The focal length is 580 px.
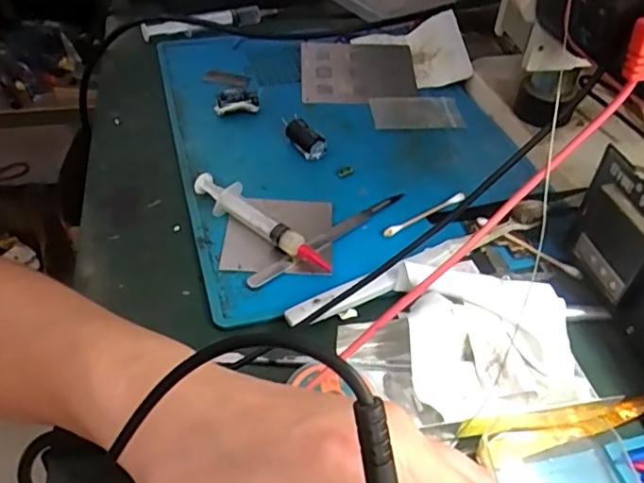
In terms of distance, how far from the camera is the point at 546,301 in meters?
0.322

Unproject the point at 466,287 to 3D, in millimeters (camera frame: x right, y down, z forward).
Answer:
(80, 26, 321)

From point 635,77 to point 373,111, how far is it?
259 mm

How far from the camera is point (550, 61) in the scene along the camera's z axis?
379 millimetres

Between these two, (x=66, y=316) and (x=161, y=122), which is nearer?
(x=66, y=316)

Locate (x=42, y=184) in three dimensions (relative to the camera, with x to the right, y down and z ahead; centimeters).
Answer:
(-74.7, -15.3, 154.0)

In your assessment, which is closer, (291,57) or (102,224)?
(102,224)

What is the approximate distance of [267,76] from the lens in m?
0.512

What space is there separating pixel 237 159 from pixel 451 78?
0.671 ft

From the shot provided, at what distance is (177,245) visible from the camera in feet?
1.166

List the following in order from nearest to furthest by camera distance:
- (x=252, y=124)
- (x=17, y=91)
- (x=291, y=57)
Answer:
(x=252, y=124) < (x=291, y=57) < (x=17, y=91)

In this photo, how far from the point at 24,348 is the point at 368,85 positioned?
360 mm

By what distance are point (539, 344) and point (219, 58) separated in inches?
14.68

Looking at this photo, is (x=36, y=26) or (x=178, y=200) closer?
(x=178, y=200)

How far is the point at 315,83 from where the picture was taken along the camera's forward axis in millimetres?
491

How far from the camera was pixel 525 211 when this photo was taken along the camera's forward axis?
358mm

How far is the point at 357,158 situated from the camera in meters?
0.424

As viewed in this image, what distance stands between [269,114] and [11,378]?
28.8 centimetres

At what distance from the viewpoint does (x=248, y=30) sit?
1.881 ft

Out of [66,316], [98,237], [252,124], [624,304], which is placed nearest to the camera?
[66,316]

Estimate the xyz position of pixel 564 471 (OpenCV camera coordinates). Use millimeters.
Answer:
(109, 103, 259)

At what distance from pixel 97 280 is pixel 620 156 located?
29.5 cm

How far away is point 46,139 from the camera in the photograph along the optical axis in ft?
4.448
